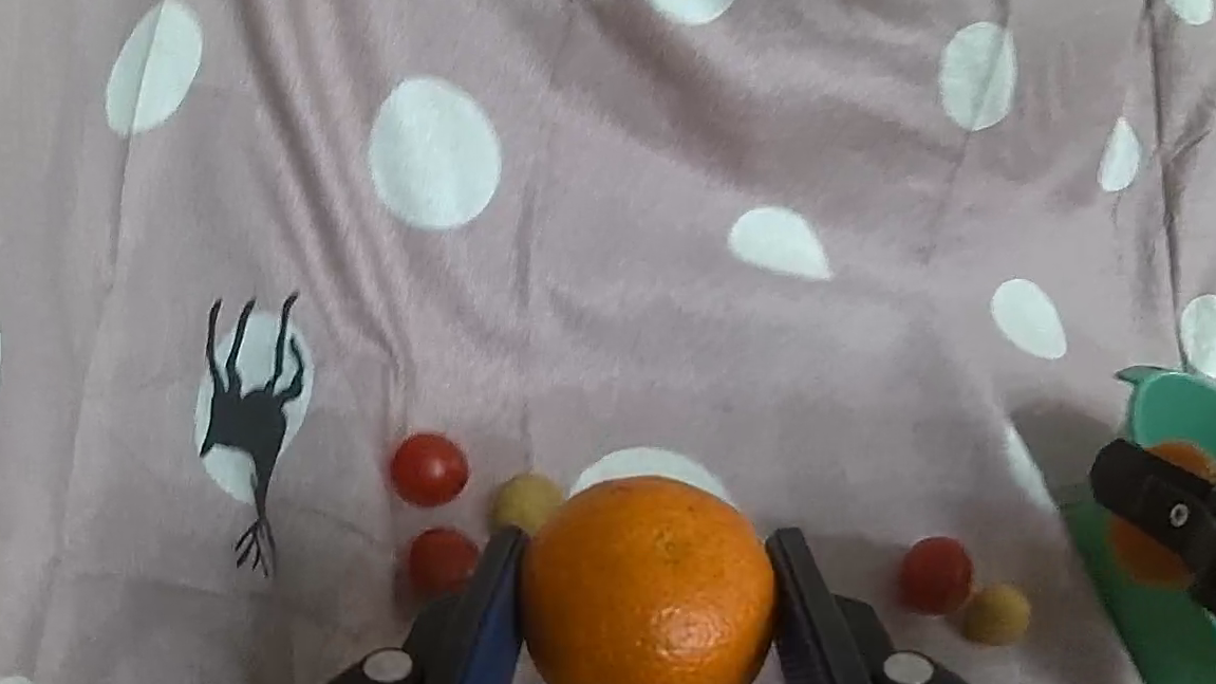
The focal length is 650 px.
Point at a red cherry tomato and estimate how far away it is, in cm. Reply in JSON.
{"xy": [428, 465], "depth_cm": 22.7}
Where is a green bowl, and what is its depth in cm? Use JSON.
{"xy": [1167, 638], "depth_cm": 17.5}
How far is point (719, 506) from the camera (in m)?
0.105
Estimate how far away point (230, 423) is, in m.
0.209
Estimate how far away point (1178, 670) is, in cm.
17.0
